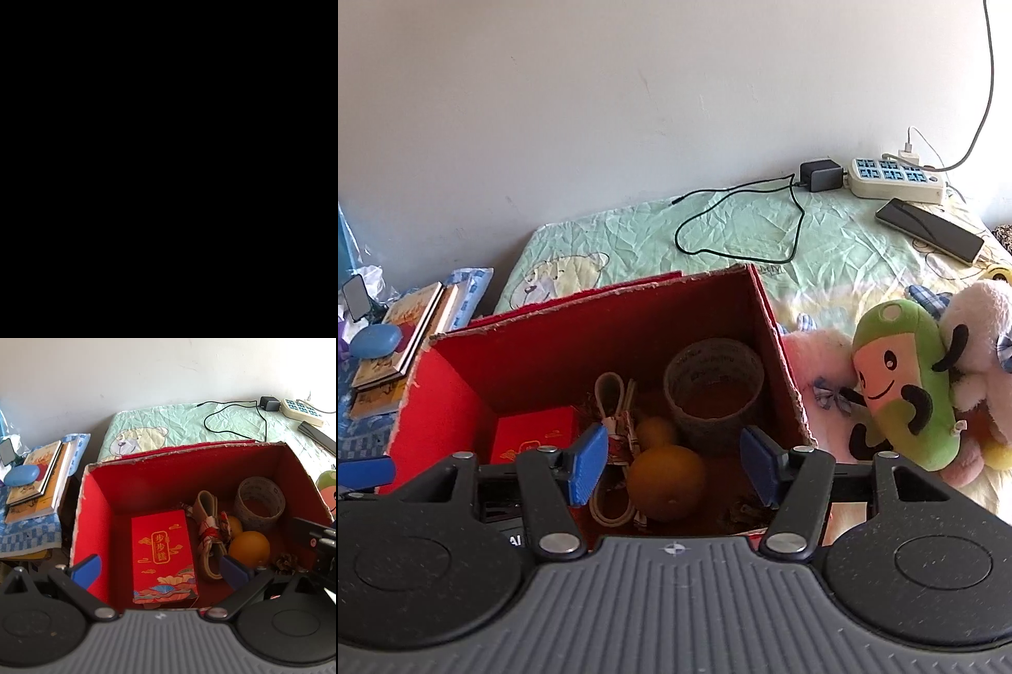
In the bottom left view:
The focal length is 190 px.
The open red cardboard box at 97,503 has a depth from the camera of 26 cm.
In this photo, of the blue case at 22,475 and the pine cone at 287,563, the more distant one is the blue case.
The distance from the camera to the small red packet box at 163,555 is 25 cm.
